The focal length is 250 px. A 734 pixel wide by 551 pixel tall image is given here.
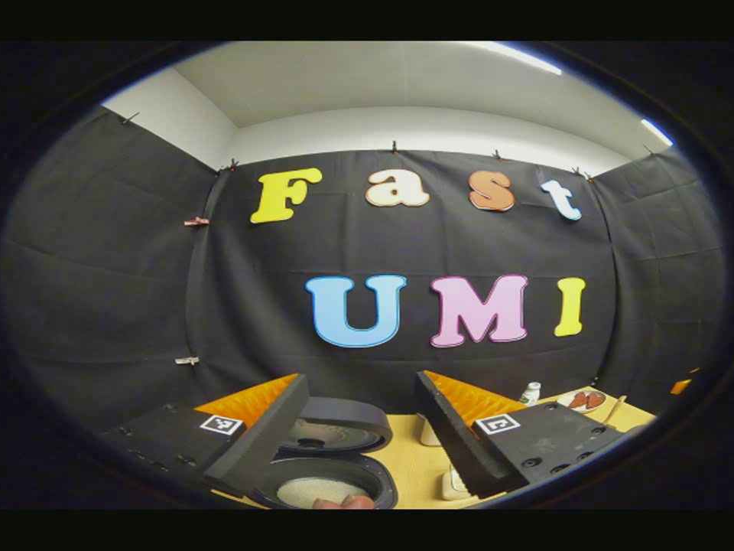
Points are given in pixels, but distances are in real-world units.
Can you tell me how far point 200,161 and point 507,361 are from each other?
1665 millimetres

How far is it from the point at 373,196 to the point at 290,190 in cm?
33.9

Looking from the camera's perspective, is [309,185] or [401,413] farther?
[309,185]

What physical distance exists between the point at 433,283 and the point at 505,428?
2.484ft

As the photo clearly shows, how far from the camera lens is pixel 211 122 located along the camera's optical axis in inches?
36.45

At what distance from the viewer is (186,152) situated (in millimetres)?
786

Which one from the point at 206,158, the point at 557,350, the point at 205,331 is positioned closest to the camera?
the point at 557,350

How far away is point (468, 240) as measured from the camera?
2.676 feet

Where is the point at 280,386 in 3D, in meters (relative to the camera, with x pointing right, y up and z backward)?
(-0.049, -0.071, -0.119)

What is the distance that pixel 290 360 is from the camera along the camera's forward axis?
0.797 m

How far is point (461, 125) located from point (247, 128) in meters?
1.191

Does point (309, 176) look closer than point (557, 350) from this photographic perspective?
No

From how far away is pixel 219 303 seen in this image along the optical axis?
33.09 inches

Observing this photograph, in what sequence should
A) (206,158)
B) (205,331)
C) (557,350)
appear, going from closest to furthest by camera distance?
1. (557,350)
2. (205,331)
3. (206,158)

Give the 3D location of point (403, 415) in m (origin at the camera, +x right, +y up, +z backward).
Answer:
(0.130, -0.559, -0.719)

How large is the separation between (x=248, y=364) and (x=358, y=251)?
646mm

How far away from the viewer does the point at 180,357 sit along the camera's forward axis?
75.5 cm

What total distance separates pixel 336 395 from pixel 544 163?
1544 mm

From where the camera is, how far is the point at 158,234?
27.87 inches

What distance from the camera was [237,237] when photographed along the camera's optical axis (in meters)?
0.880

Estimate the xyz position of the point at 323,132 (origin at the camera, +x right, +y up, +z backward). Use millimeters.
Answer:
(-209, 785, -980)

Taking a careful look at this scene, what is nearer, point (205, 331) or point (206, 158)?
point (205, 331)

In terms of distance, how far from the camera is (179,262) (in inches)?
31.86
